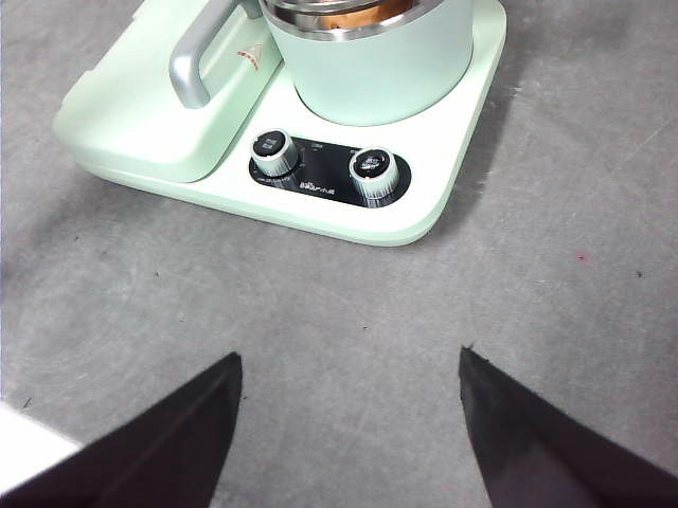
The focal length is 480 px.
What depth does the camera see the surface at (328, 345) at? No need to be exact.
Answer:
14 inches
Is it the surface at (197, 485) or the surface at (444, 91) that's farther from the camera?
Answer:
the surface at (444, 91)
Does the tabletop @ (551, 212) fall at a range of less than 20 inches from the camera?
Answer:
yes
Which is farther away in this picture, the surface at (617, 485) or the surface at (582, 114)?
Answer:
the surface at (582, 114)
